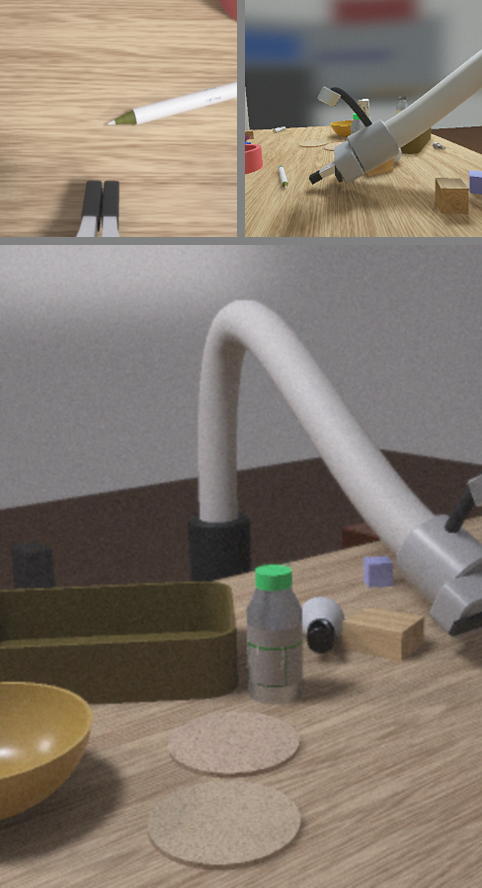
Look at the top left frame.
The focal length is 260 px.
Check whether the pen located at (x=196, y=100) lies right of the TCP. Answer: yes
gripper pushed 3.4 in where it points... still short of the pen located at (x=196, y=100)? Answer: no
